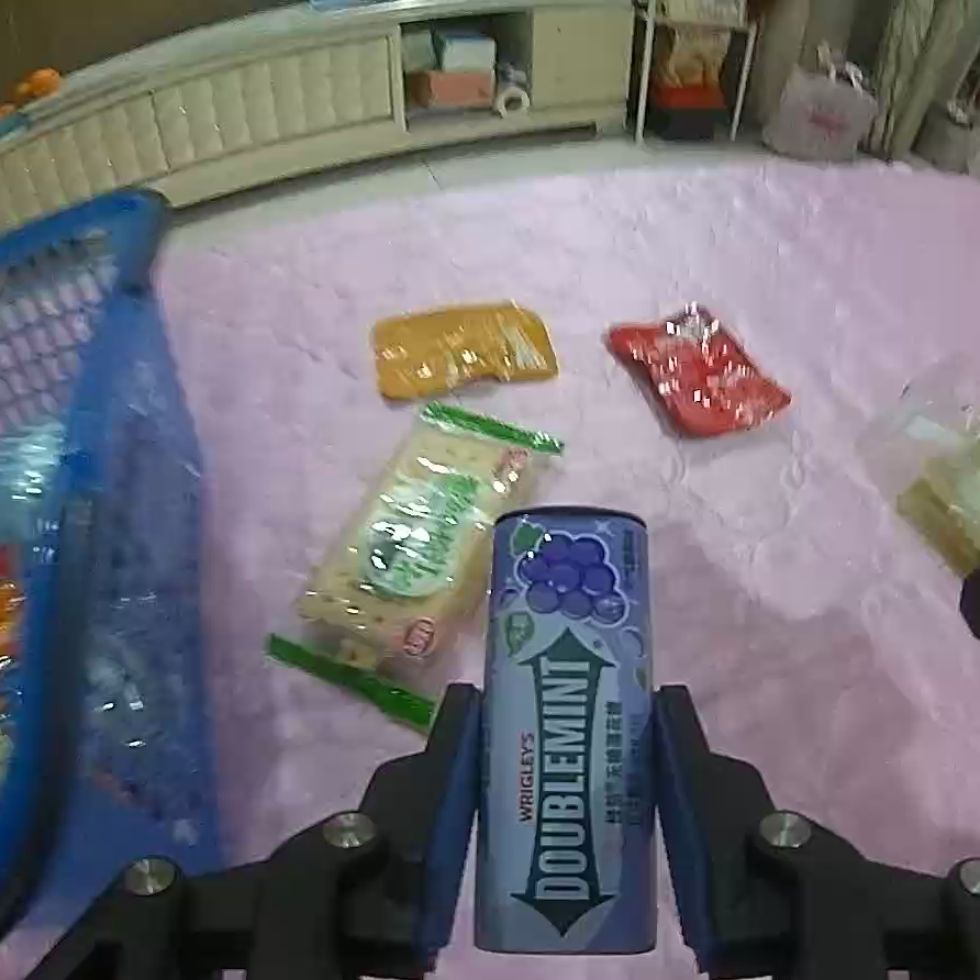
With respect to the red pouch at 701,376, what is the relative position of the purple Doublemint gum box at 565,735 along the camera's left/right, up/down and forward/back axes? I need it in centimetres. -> left 6.6, down 10.4, back 21.2
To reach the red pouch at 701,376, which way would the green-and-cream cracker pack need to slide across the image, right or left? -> right
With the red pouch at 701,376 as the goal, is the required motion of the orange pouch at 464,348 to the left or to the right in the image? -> right
